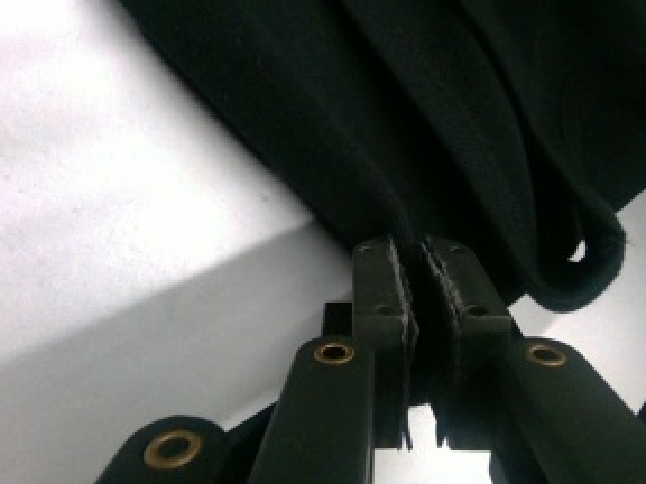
Query: When you look at this picture and think about how far things are from the camera, which would you say is nearer, the spot at pixel (530, 12) or the spot at pixel (476, 61)?
Result: The spot at pixel (476, 61)
Query: What is the distance between the camera and the spot at pixel (19, 404)?
Result: 9.2 centimetres
Query: Of the spot at pixel (384, 68) and the spot at pixel (250, 30), is the latter farther from the camera?
Result: No
Query: In three-dimensional space, how far apart are the spot at pixel (476, 61) and the spot at pixel (19, 404)?
Result: 12.3 centimetres
Query: What's the depth to the spot at pixel (126, 382)?
Result: 10.1 centimetres
